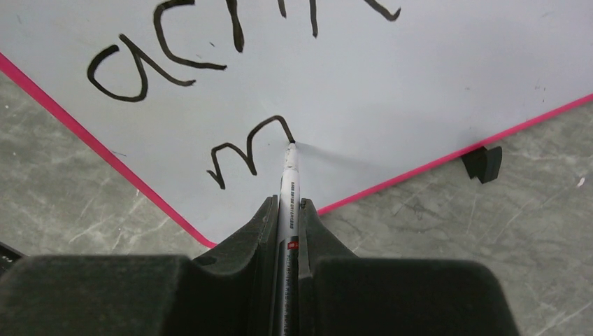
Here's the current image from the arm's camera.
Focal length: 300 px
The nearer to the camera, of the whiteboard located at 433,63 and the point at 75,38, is the point at 75,38.
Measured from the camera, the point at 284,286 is 9.9 cm away.
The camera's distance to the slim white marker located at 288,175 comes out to 15.7 cm.
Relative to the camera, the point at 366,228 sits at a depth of 26.0 cm.
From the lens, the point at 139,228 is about 27.4 cm away.
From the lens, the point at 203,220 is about 21.8 cm away.
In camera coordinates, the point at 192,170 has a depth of 18.8 cm.
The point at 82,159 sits 27.7 cm from the camera.
